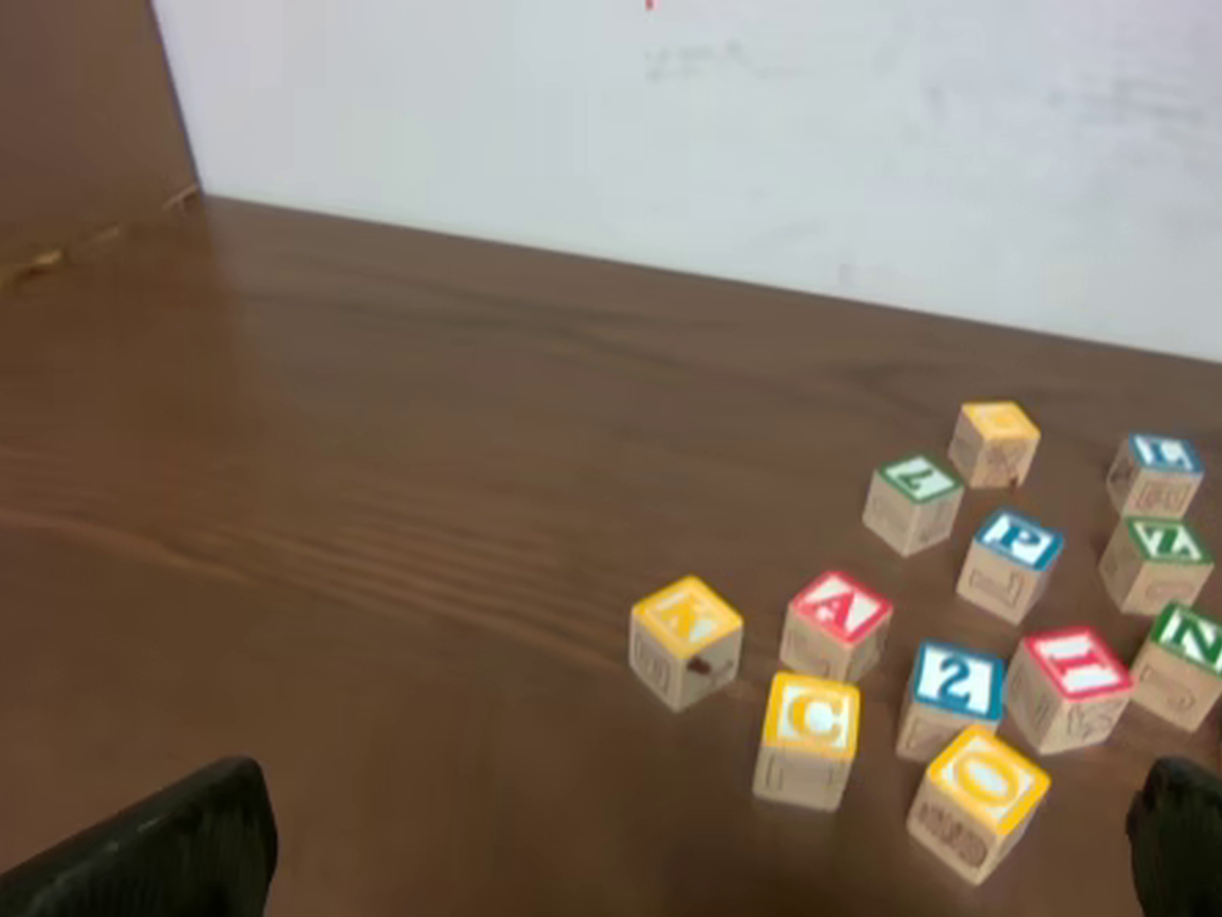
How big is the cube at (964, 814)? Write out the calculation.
Real size ≈ 4.0 cm
Edges: (935, 851), (1015, 754)
Size in the image = √((1015 - 935)² + (851 - 754)²) = 126 px
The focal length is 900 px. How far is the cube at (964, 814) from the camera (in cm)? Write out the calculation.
Distance from the camera = focal length · real size / size in the image = 900 · 4.0 / 126 = 28.6 cm
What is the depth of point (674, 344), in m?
0.539
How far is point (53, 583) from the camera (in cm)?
35.2
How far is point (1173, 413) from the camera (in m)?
0.513
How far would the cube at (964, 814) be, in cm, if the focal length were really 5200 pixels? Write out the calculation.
Distance from the camera = focal length · real size / size in the image = 5200 · 4.0 / 126 = 165.1 cm
